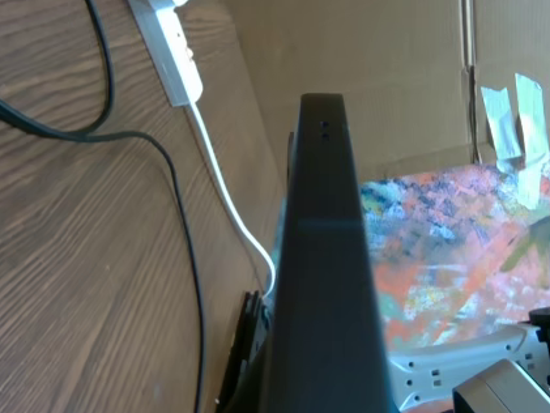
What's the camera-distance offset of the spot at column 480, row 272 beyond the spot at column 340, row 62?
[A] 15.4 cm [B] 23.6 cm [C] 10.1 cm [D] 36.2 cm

B

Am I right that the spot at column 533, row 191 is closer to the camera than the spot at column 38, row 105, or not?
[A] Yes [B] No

B

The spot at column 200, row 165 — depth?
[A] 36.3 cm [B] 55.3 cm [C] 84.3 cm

B

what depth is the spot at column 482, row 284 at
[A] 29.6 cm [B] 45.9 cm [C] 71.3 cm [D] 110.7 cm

D

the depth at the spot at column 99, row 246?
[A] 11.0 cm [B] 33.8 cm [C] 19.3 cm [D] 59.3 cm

B

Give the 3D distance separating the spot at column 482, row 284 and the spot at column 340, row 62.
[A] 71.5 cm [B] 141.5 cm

A

